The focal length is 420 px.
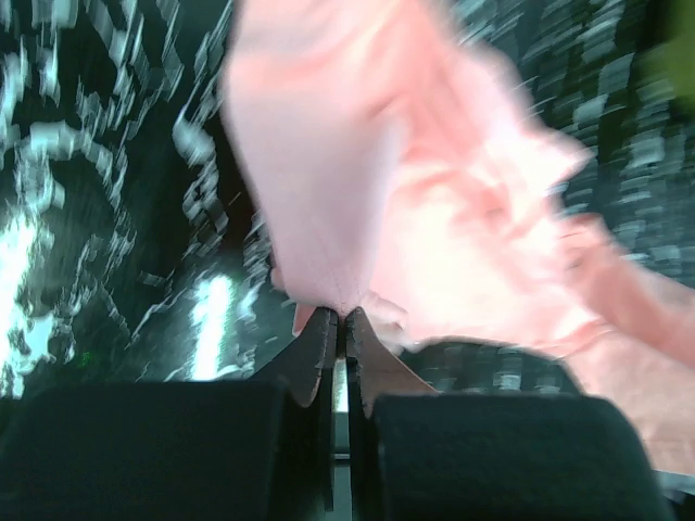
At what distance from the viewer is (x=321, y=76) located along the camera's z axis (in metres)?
0.29

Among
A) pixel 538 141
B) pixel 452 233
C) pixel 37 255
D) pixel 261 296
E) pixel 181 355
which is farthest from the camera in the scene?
pixel 538 141

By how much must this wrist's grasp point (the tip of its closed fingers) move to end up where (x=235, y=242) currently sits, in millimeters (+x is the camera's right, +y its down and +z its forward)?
(-77, -35, 144)

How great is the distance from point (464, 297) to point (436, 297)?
28mm

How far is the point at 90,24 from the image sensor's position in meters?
0.25

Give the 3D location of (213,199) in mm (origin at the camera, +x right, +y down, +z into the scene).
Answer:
(-92, -44, 286)

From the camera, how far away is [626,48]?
490 mm

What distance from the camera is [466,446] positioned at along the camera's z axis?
0.102 ft

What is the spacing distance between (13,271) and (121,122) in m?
0.11

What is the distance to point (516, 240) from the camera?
0.37 m

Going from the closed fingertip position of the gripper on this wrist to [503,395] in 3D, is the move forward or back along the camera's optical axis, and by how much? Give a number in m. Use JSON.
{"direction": "back", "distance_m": 0.115}

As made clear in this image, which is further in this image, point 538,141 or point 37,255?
point 538,141

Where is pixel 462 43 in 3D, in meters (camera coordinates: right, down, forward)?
(0.102, -0.199, 0.378)

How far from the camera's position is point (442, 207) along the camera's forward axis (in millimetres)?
337

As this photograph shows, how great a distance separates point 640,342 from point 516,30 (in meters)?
0.32

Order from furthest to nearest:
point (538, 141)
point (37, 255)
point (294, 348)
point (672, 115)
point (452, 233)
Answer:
point (672, 115)
point (538, 141)
point (452, 233)
point (37, 255)
point (294, 348)

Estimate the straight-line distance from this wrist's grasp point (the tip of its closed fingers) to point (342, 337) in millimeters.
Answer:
34

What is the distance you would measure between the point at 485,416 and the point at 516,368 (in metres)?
0.44

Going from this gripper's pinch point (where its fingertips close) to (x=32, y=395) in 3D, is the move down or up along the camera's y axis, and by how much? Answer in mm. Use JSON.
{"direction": "down", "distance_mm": 57}

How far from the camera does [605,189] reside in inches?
19.02

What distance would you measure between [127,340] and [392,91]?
25.2cm

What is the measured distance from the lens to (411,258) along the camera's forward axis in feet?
1.10

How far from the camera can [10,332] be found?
23.8 centimetres

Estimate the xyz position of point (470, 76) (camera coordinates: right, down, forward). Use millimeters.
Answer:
(100, -154, 345)

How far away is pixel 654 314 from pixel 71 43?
503 millimetres
